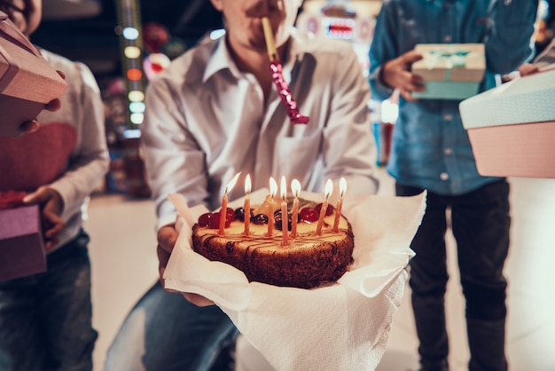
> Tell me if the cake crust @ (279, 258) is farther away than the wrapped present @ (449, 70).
No
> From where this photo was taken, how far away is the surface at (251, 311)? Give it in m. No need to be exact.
I'd say 0.69 m.
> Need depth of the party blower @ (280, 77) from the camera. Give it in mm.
The depth is 921 mm.
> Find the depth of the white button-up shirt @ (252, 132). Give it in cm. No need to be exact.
113 cm or so.
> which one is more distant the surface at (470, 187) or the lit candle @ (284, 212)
Probably the surface at (470, 187).
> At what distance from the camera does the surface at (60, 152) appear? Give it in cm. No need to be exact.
I'd say 107 cm.
